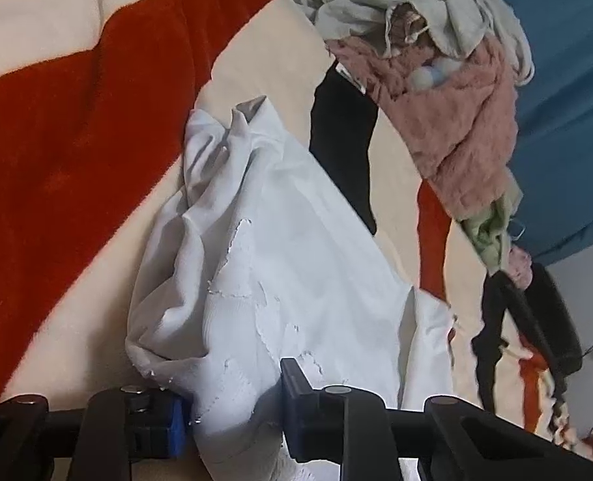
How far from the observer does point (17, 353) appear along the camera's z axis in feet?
0.40

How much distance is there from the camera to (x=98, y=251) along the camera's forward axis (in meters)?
0.16

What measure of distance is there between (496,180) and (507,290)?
1.027ft

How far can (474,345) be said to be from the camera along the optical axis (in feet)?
2.02

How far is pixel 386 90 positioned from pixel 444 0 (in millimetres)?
304

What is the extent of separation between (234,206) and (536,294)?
204.0 cm

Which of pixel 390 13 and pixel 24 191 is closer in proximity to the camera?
pixel 24 191

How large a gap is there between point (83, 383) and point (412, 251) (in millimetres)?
425

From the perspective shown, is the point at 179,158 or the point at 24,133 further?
the point at 179,158

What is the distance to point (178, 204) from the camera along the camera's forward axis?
20.7cm

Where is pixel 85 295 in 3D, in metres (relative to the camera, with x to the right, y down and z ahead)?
(-0.070, 0.018, 0.151)

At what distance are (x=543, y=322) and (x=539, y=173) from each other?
23.82 inches

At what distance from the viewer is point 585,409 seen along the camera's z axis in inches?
59.71

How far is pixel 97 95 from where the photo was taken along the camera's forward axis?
0.663ft

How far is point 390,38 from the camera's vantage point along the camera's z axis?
114.5 centimetres

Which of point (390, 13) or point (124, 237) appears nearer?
point (124, 237)

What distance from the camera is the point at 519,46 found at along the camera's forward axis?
1.25 meters

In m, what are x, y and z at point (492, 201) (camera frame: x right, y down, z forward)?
(0.616, -0.123, 1.435)

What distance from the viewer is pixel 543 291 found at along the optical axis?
6.263 feet

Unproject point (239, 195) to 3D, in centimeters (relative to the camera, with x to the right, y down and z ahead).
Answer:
(-2.3, -1.8, 19.3)

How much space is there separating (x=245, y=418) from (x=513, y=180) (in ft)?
5.93

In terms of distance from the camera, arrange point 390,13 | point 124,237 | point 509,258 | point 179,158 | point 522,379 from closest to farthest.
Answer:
point 124,237 < point 179,158 < point 522,379 < point 390,13 < point 509,258

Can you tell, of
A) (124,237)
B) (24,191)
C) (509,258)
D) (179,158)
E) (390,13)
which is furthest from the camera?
(509,258)
